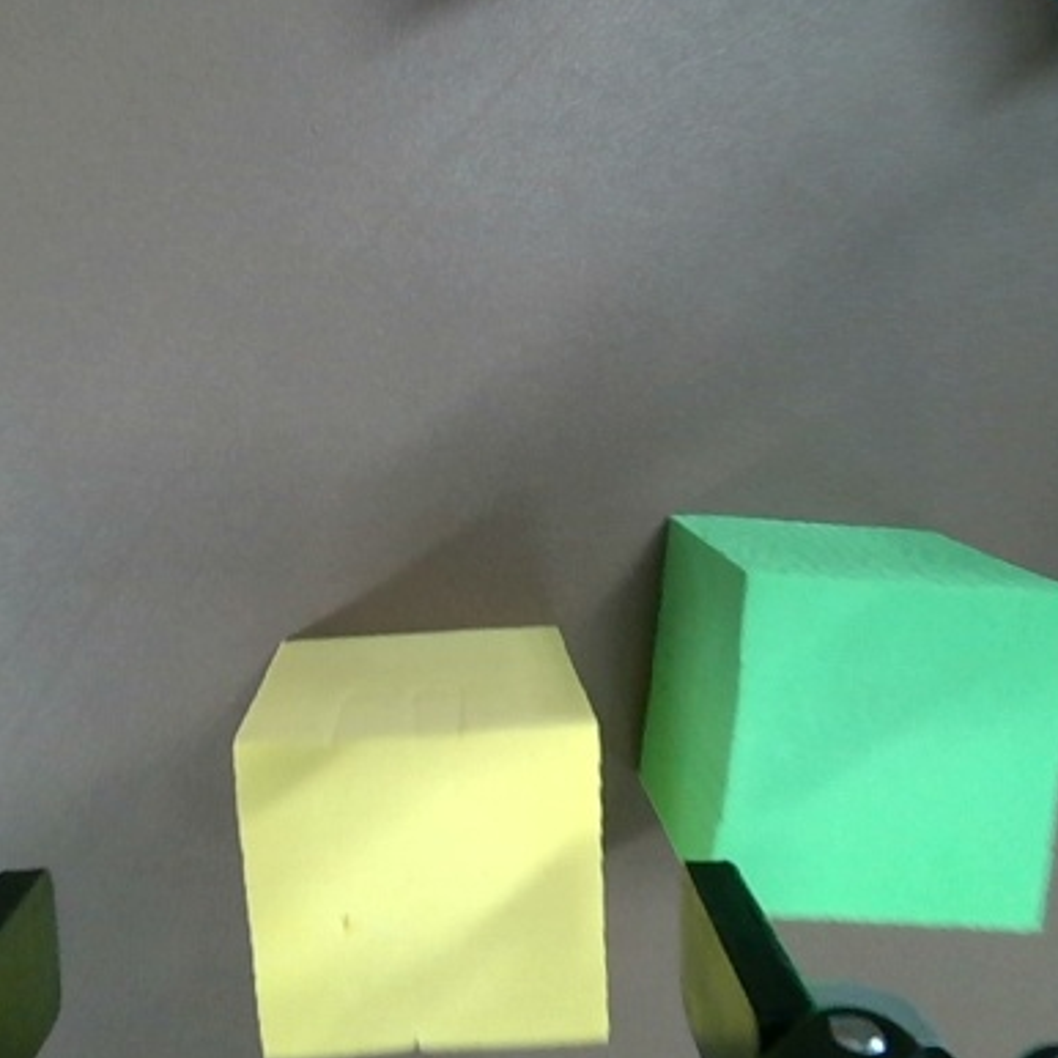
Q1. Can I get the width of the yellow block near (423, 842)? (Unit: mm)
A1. 62 mm

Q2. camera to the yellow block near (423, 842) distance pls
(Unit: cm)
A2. 18.2 cm

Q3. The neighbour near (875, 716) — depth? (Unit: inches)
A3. 7.1 in

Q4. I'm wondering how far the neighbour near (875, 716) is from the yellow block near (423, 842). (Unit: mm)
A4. 80 mm

